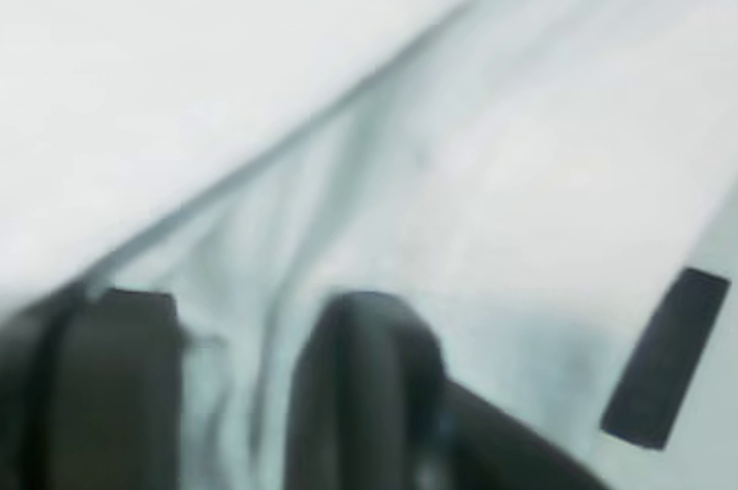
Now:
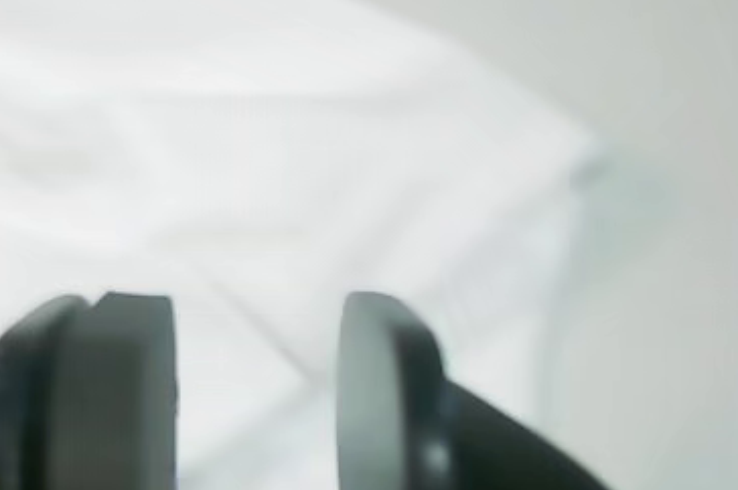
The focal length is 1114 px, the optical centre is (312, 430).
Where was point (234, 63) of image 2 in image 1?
out of view
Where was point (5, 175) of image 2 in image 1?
out of view
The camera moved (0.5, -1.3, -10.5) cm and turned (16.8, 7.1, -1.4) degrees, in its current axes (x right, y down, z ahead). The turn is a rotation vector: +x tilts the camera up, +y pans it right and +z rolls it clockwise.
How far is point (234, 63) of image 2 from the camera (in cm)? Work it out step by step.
In image 1: out of view, so can't triangulate
Depth by eye ≈ 24.8 cm
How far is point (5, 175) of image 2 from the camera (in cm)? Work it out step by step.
In image 1: out of view, so can't triangulate
Depth by eye ≈ 23.0 cm
